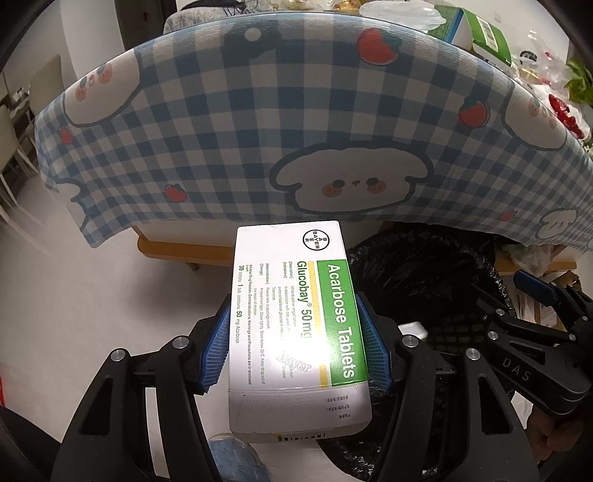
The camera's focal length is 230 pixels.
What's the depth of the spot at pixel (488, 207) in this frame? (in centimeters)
17.2 cm
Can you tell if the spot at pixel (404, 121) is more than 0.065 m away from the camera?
yes
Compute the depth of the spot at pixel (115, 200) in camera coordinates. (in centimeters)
19.5 cm
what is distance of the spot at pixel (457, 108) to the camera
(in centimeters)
9.9 cm
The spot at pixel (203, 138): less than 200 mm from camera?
yes
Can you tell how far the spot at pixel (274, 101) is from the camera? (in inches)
4.5 in
